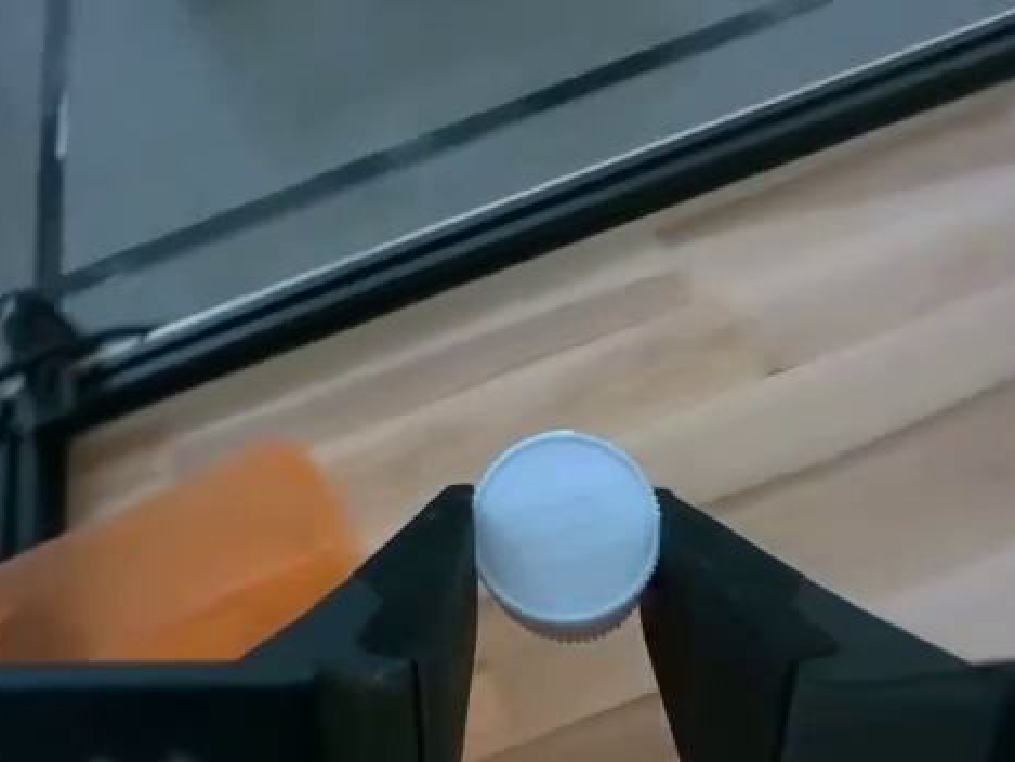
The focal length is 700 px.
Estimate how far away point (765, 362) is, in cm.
27.0
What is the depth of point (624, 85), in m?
1.578
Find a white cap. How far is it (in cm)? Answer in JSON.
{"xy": [565, 509], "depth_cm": 9.5}
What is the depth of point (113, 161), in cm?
175.7
